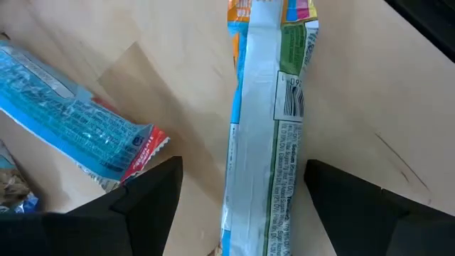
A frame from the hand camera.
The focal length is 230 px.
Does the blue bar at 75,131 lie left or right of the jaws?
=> Left
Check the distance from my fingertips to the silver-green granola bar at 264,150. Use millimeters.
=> 16 mm
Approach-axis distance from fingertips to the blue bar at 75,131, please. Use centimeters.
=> 0.8 cm
